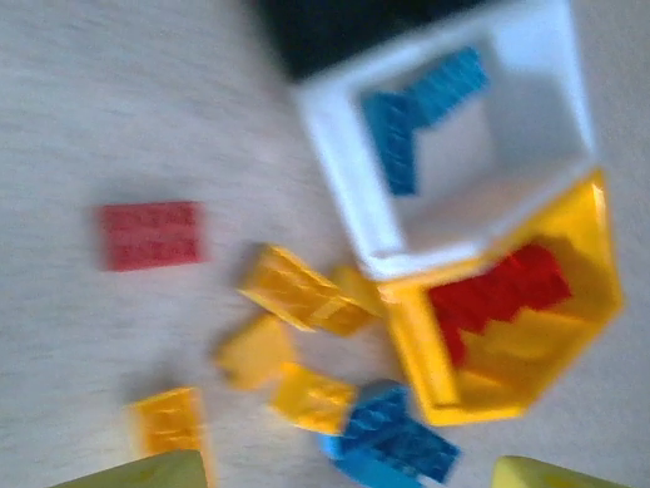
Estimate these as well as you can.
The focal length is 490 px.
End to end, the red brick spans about 54 millimetres.
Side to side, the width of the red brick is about 32 millimetres.
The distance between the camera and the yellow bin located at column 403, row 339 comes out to 321 millimetres.
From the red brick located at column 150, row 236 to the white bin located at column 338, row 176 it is 108 millimetres.
